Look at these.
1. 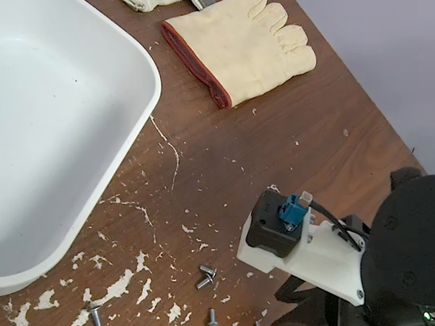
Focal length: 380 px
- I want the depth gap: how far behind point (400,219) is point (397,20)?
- approx. 50.9 centimetres
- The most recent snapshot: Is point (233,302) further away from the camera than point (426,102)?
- no
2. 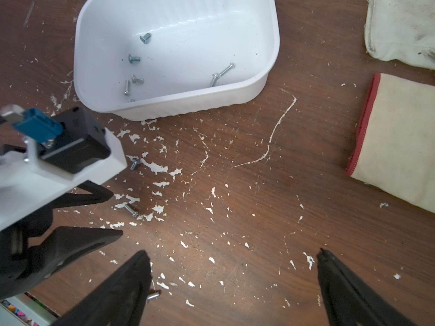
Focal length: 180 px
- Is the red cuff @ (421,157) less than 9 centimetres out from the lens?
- no
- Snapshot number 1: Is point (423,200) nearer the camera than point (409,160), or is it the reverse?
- point (423,200)
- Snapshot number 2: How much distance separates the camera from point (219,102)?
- approx. 22.8 centimetres
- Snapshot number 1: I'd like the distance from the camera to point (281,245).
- approx. 23.9 centimetres
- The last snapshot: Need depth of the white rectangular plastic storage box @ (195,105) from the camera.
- approx. 23.0 centimetres
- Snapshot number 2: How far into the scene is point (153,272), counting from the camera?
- approx. 24.8 centimetres
